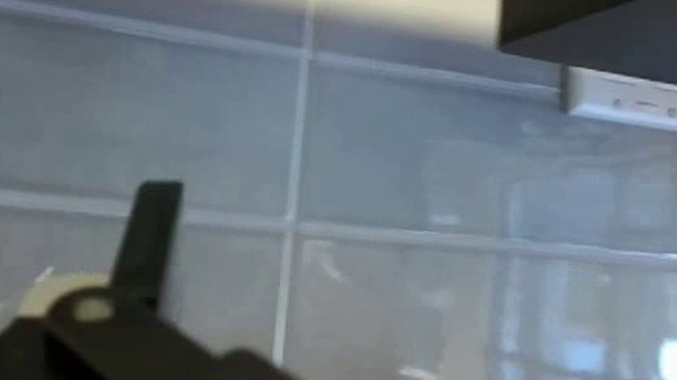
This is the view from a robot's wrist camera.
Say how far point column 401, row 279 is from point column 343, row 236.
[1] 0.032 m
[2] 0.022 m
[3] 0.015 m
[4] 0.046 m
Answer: [4]
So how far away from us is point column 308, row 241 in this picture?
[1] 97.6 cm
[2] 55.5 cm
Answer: [2]
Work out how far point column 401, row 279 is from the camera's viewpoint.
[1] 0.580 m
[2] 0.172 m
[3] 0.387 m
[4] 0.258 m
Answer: [1]
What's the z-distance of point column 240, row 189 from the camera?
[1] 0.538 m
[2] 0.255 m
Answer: [1]
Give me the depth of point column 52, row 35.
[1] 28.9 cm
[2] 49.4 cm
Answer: [2]
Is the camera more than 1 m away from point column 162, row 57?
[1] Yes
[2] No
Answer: [2]
